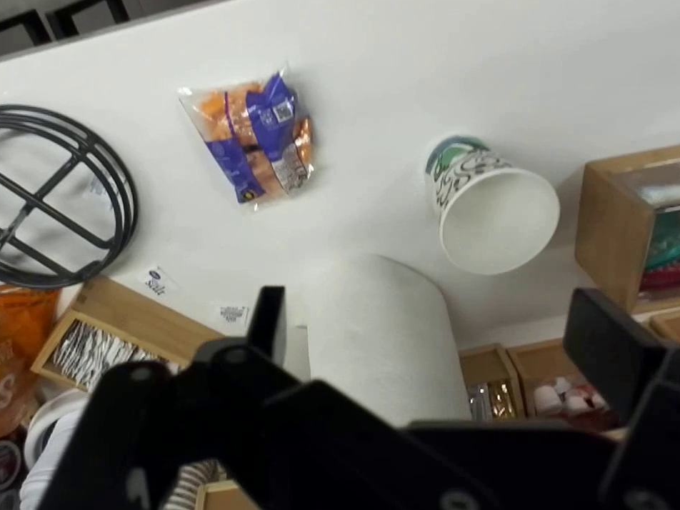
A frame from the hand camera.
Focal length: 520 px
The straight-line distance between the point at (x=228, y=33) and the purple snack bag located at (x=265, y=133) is 3.1 in.
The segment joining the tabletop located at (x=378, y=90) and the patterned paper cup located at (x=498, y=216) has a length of 5.6 in.
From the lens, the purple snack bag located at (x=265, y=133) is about 16.2 in away.
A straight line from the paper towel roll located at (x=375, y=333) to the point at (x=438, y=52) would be 9.2 in long.
